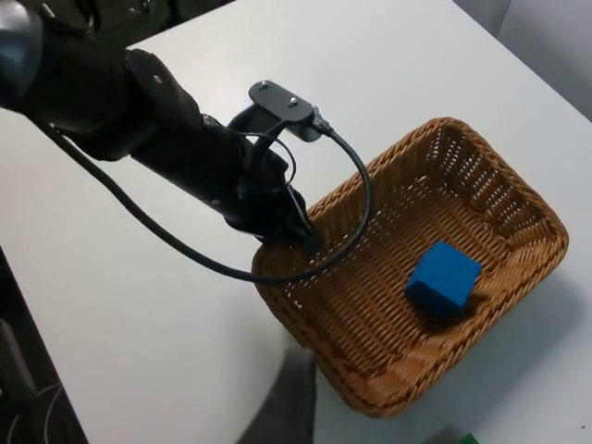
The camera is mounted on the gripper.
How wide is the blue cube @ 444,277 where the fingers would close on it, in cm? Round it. Around 6 centimetres across.
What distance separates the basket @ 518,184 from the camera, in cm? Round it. 60 centimetres.
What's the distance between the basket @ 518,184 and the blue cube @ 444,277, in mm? Estimated: 143 millimetres.
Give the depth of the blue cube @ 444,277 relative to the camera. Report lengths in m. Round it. Maybe 0.55 metres.
